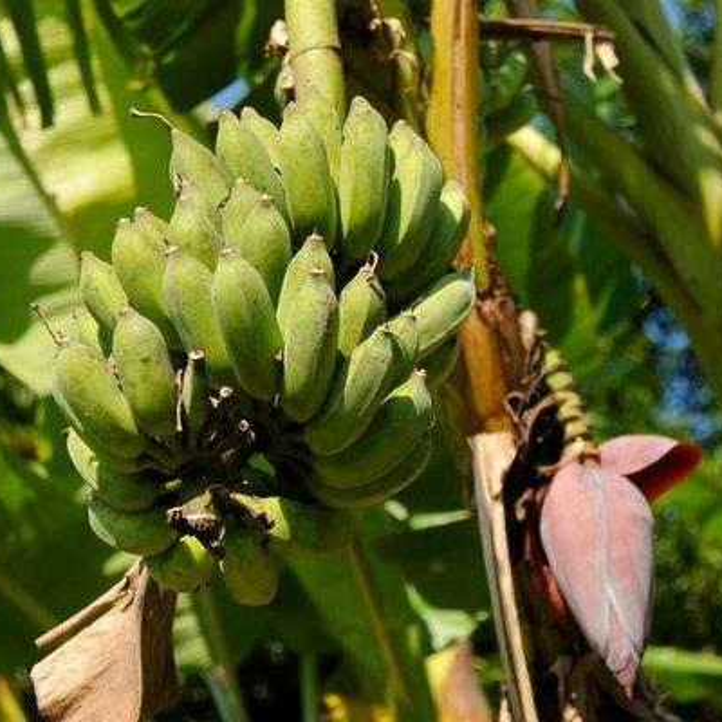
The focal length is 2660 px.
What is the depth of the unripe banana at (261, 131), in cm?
197.2
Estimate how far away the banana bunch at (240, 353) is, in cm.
185.1
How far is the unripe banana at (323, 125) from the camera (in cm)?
198.1
